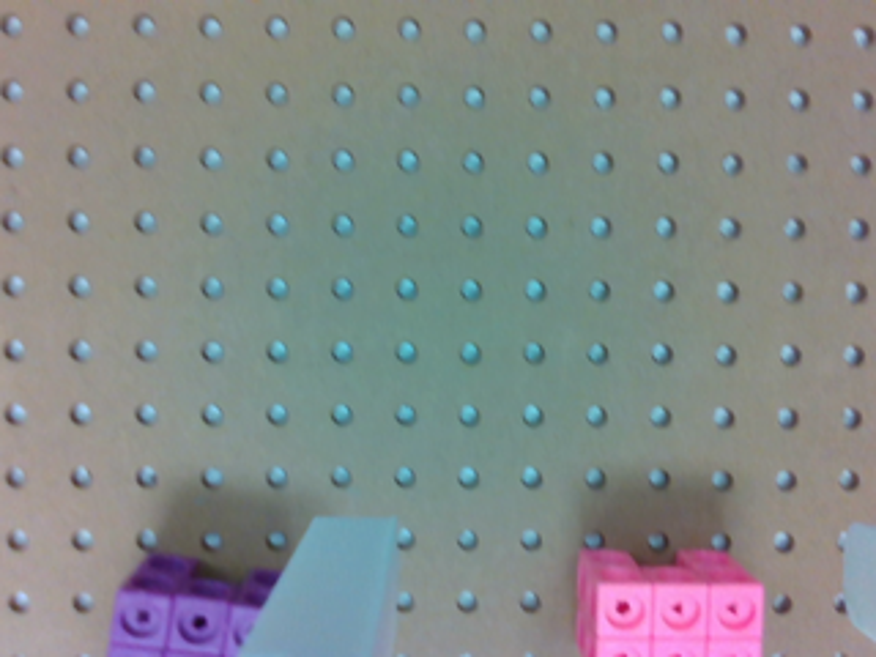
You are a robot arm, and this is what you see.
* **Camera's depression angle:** 88°
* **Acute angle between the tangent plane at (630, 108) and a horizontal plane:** 0°
